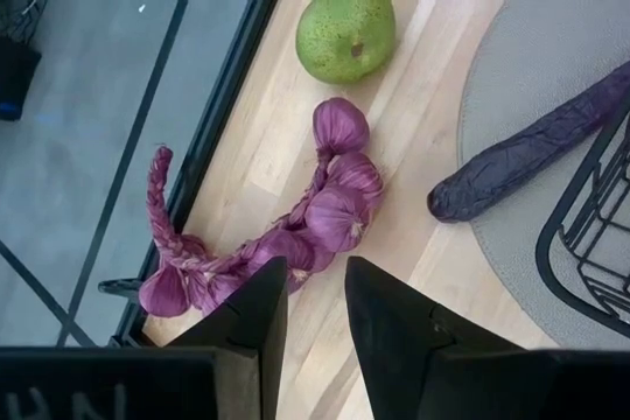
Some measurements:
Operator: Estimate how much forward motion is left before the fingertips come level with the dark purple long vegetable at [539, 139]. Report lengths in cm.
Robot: 15.0
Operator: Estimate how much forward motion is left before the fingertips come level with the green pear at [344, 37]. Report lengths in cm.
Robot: 22.0
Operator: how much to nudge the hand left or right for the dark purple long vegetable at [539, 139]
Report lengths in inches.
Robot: right 6.3
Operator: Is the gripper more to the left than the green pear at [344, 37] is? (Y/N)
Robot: Y
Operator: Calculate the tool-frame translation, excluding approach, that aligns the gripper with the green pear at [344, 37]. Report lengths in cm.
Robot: right 3.9, then up 8.4
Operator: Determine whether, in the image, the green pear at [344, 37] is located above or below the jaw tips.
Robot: above
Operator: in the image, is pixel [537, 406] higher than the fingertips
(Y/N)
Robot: N
